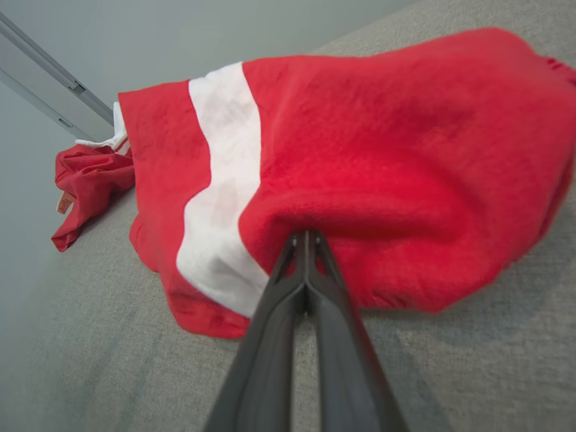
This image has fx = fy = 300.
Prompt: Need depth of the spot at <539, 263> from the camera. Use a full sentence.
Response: The spot at <539, 263> has a depth from the camera of 3.6 inches.

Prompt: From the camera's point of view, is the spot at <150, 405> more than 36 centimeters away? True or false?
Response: false

